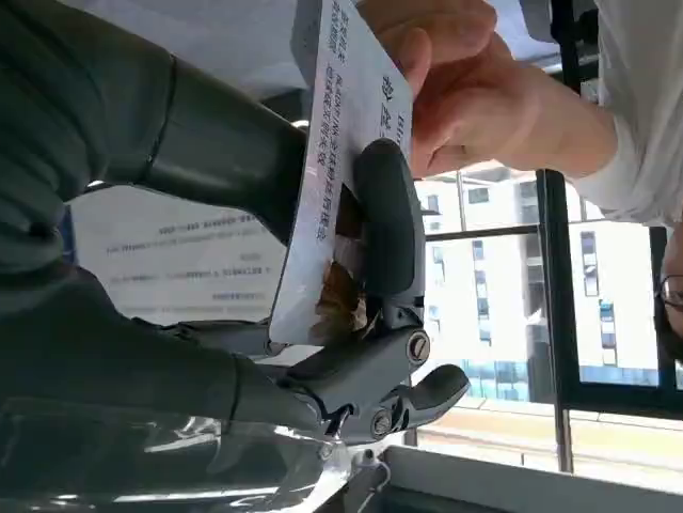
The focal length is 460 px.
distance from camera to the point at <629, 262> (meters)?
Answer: 2.89
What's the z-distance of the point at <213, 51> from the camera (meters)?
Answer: 2.28
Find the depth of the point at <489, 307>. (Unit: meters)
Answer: 3.64
